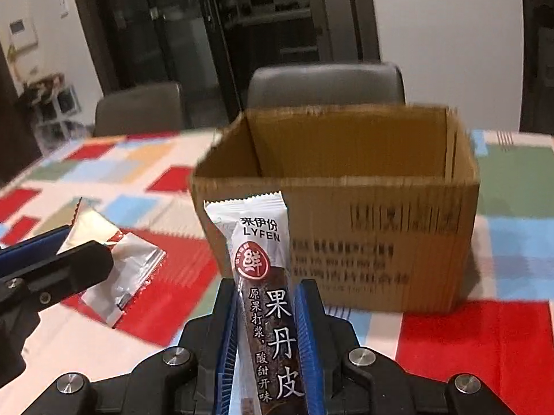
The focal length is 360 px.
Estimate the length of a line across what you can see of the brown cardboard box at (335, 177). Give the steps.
Real size ≈ 20.2 cm
Edges: (331, 304), (338, 107)
Size in the image = √((338 - 331)² + (304 - 107)²) = 197 px
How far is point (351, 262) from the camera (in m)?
0.284
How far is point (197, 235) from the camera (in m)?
0.483
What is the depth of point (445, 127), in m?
0.330
